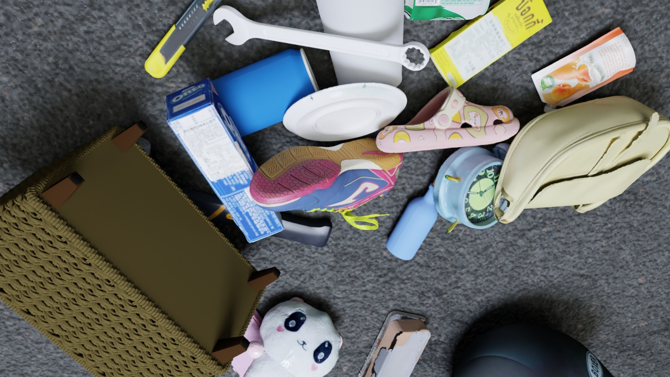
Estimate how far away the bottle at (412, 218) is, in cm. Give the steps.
Opposite edges: (432, 185), (391, 254)
True span across the view ~ 12.1 cm
Span in pixels = sqrt((432 - 391)**2 + (254 - 185)**2) = 80 px
Focal length ~ 480 px
Depth = focal length * true span / span in pixels = 480 * 12.1 / 80 = 72.6 cm
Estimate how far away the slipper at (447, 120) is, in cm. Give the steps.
Opposite edges: (376, 136), (519, 123)
True span across the view ~ 19.1 cm
Span in pixels = sqrt((519 - 376)**2 + (136 - 123)**2) = 144 px
Depth = focal length * true span / span in pixels = 480 * 19.1 / 144 = 63.7 cm
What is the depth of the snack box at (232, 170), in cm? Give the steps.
Opposite edges: (182, 88), (265, 238)
True span across the view ~ 21.0 cm
Span in pixels = sqrt((265 - 182)**2 + (238 - 88)**2) = 171 px
Depth = focal length * true span / span in pixels = 480 * 21.0 / 171 = 58.9 cm
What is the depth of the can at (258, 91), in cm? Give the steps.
Opposite edges: (225, 108), (313, 72)
True span across the view ~ 12.0 cm
Span in pixels = sqrt((313 - 225)**2 + (108 - 72)**2) = 95 px
Depth = focal length * true span / span in pixels = 480 * 12.0 / 95 = 60.6 cm
